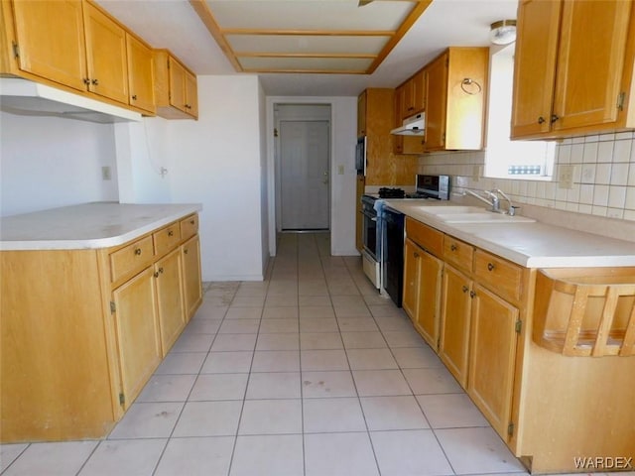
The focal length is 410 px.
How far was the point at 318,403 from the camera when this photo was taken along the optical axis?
213 cm

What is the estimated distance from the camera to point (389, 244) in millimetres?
3594

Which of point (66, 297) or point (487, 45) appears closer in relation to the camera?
point (66, 297)

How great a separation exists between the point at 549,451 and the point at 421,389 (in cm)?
72

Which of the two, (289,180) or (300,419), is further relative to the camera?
(289,180)

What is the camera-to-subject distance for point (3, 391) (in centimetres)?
176

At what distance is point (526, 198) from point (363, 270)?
2378 millimetres

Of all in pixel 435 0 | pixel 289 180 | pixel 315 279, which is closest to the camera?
pixel 435 0

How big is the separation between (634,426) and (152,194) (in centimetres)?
351

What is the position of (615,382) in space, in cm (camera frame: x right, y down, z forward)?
(113, 55, 157)

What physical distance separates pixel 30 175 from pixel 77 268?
1.86 meters

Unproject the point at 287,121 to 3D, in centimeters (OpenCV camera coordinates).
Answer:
(-53, -205, 724)

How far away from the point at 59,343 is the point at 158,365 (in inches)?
26.8

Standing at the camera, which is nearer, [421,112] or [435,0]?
[435,0]

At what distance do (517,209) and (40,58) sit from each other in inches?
106

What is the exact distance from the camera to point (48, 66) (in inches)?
72.2

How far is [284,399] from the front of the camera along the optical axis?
85.4 inches

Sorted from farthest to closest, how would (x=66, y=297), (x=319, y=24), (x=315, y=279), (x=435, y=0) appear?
(x=315, y=279), (x=319, y=24), (x=435, y=0), (x=66, y=297)

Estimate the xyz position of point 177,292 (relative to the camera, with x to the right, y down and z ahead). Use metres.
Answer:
(-0.93, 0.36, 2.72)

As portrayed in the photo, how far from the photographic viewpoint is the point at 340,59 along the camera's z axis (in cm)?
340

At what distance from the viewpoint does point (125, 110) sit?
2.72m

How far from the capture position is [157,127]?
3773 mm

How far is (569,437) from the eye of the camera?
1618 millimetres
